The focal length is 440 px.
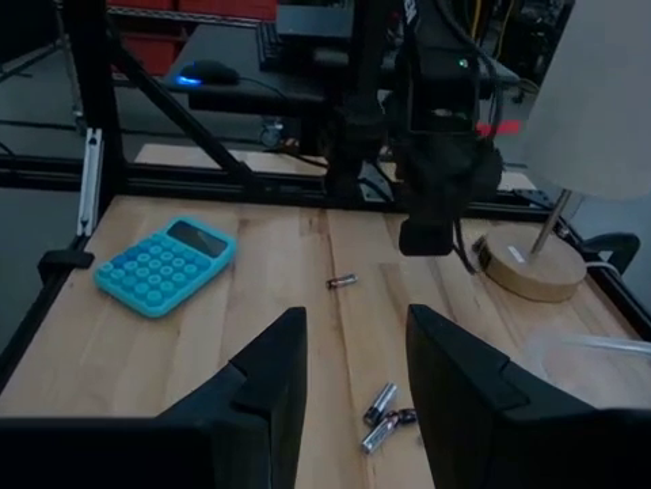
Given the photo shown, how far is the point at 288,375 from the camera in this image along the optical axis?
7.3cm

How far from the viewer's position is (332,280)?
57.6 centimetres

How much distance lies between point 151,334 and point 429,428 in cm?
44.2

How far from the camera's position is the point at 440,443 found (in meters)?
0.082

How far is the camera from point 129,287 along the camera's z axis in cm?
49.0

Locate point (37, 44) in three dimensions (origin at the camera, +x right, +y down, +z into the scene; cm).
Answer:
(-235.7, -163.4, 348.2)

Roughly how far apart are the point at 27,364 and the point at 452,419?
477mm

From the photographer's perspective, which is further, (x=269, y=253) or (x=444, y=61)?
(x=269, y=253)

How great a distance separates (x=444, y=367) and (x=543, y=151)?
0.530 m

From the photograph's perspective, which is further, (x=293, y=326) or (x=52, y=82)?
(x=52, y=82)

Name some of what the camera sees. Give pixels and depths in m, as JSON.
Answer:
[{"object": "single battery", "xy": [339, 283], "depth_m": 0.576}, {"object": "blue calculator", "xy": [167, 265], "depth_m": 0.530}]

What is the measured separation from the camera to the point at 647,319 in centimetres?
58.0

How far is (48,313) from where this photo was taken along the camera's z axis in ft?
1.558

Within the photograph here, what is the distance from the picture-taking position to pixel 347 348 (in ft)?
1.627

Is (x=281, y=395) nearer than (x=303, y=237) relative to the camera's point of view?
Yes

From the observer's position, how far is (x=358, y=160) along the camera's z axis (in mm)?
694

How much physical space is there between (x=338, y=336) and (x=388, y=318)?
72 mm

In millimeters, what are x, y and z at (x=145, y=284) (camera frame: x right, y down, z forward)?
(-205, 46, 494)
